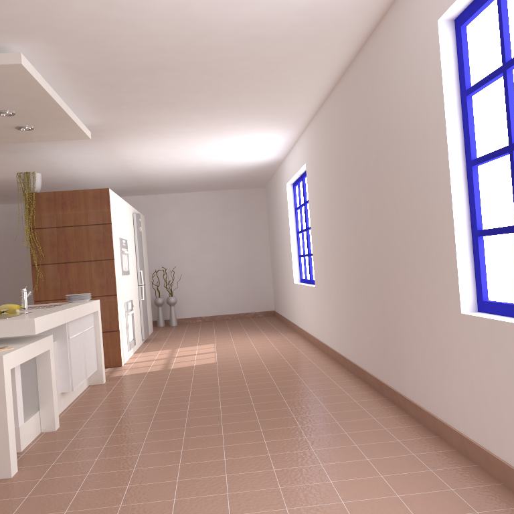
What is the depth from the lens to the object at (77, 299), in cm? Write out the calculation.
Opposite edges: (66, 299), (91, 299)
True size across the view ≈ 23.7 cm
Size in the image = 91 - 66 = 25 px
Focal length ≈ 590 px
Depth = focal length × true size / size in the image = 590 × 23.7 / 25 = 559.3 cm
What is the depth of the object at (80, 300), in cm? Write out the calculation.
Opposite edges: (66, 301), (91, 299)
True size across the view ≈ 23.5 cm
Size in the image = √((91 - 66)² + (301 - 299)²) = 25 px
Depth = focal length × true size / size in the image = 590 × 23.5 / 25 = 554.6 cm
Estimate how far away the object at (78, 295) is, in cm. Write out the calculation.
Opposite edges: (65, 295), (91, 295)
True size across the view ≈ 23.8 cm
Size in the image = 91 - 65 = 26 px
Depth = focal length × true size / size in the image = 590 × 23.8 / 26 = 540.1 cm
